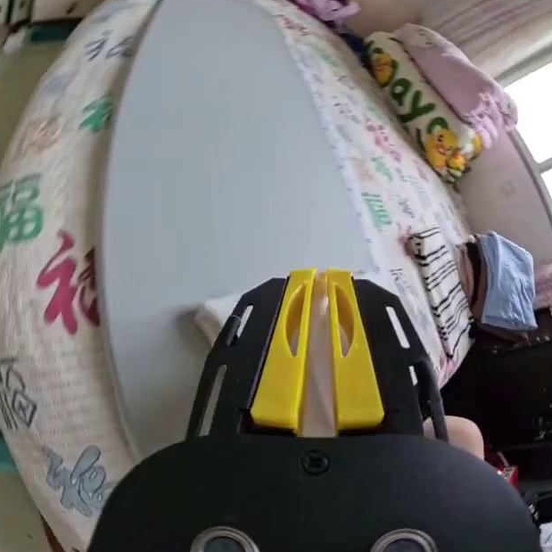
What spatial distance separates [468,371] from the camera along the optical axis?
36.44 inches

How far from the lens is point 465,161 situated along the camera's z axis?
105.2 centimetres

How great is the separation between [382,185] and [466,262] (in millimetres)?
535

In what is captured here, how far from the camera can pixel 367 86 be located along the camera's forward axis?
97.6 centimetres

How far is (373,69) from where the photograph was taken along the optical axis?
1.099 metres

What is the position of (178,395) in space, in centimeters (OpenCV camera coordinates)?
(-10.0, 11.7, 22.6)

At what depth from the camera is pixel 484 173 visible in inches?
46.50

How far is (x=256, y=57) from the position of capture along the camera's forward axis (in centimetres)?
49.9

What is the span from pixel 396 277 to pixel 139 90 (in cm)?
61.8

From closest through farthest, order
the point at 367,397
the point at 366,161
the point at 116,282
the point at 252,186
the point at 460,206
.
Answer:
the point at 367,397 < the point at 116,282 < the point at 252,186 < the point at 366,161 < the point at 460,206

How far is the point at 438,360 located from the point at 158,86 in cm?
83.1

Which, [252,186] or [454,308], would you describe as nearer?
[252,186]

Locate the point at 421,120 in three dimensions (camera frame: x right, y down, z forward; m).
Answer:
(0.701, -0.787, 0.961)

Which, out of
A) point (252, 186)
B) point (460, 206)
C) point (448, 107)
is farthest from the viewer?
point (460, 206)

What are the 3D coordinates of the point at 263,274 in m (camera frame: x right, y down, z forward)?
(-0.016, -0.002, 0.325)

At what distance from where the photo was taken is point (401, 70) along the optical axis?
3.115ft

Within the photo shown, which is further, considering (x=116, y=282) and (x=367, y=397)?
(x=116, y=282)

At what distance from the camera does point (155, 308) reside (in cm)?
24.3

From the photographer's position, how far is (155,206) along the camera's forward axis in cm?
27.4

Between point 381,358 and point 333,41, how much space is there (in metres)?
1.654

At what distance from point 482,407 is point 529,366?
0.309 metres

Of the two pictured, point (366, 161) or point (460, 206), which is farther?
point (460, 206)

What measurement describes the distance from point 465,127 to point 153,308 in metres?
1.390
